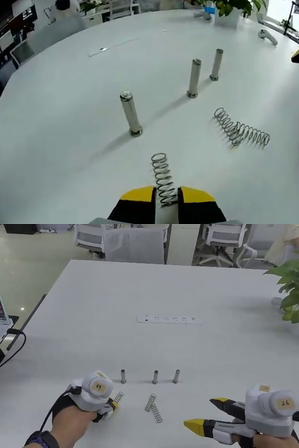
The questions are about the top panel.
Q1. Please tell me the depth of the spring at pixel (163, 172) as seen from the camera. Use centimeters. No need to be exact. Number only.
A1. 14

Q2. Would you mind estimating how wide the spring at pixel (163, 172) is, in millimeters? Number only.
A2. 17

